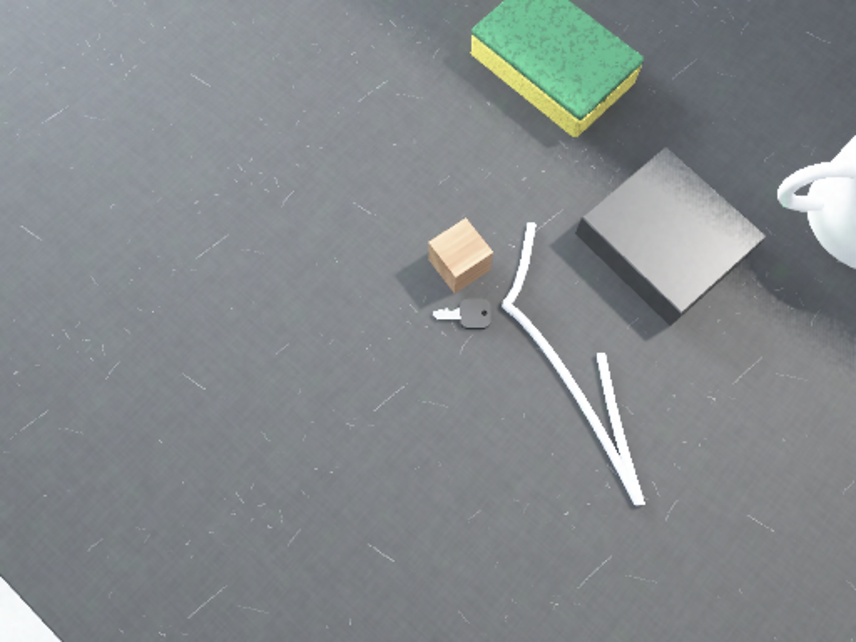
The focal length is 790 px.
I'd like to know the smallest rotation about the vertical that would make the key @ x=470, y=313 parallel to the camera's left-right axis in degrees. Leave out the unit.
0
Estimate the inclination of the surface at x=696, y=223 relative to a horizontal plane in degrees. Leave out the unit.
0
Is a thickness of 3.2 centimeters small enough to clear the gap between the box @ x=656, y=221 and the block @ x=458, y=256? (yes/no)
yes
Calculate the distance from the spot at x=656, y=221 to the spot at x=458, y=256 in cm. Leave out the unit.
13.5
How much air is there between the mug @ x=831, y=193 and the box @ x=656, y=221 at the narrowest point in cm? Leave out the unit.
2.4
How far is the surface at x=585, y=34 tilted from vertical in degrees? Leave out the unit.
90
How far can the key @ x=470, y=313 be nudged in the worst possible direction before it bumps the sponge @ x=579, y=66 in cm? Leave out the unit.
14.4
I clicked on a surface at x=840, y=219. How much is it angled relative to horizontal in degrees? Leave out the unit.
90
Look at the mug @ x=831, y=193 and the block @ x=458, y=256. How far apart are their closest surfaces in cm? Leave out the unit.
19.3
